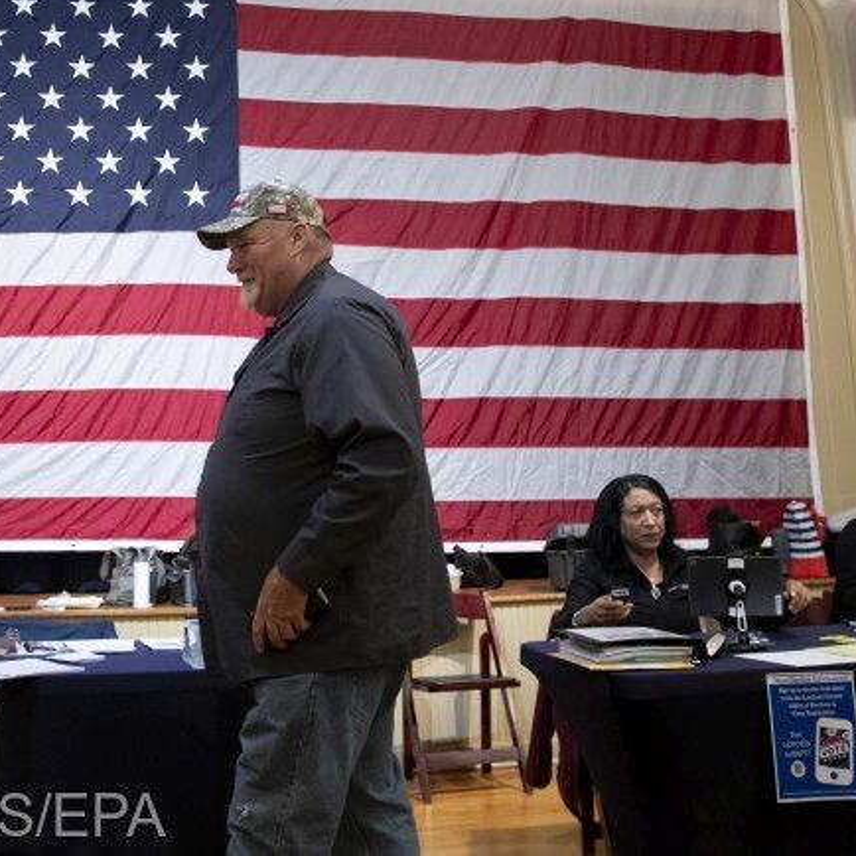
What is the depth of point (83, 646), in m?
2.717
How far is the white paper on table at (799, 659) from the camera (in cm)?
240.8
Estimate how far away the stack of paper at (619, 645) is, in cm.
235.4
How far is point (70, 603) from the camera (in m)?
4.445
